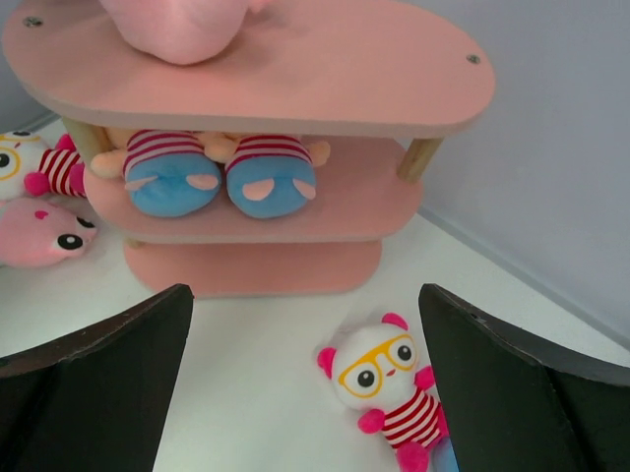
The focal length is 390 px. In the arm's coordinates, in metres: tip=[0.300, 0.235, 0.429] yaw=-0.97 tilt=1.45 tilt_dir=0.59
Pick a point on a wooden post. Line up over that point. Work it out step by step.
Wooden post: pixel (420, 151)
Spot straight below the gripper: (255, 428)
Gap right in the picture ~ 0.154 m
Gap up in the picture ~ 0.260 m
Picture right, in the arm's axes = (cos(yaw), sin(yaw)) = (cos(-0.97), sin(-0.97)) = (0.565, -0.825)
Picture up, in the arm's axes = (-sin(yaw), cos(yaw)) = (0.825, 0.565)
Move = gap right * picture right + gap up * picture up = 0.154 * (0.565, -0.825) + 0.260 * (0.825, 0.565) = (0.302, 0.020) m
Goal = tip + move = (0.300, 0.235) + (0.302, 0.020) = (0.602, 0.255) m
Distance to move = sqrt(0.302**2 + 0.020**2) = 0.303 m
Lined up to begin with (within 0.02 m)? 0.303 >= 0.02, so no
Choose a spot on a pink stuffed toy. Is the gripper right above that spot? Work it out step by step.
Pink stuffed toy: pixel (182, 31)
Spot straight below the gripper: (255, 428)
Gap right in the picture ~ -0.083 m
Gap up in the picture ~ 0.188 m
Picture right, in the arm's axes = (cos(yaw), sin(yaw)) = (cos(-0.97), sin(-0.97)) = (0.565, -0.825)
Picture up, in the arm's axes = (-sin(yaw), cos(yaw)) = (0.825, 0.565)
Move = gap right * picture right + gap up * picture up = -0.083 * (0.565, -0.825) + 0.188 * (0.825, 0.565) = (0.108, 0.175) m
Goal = tip + move = (0.300, 0.235) + (0.108, 0.175) = (0.408, 0.410) m
Distance to move = sqrt(0.108**2 + 0.175**2) = 0.206 m
Lined up (within 0.02 m)? 0.206 >= 0.02, so no
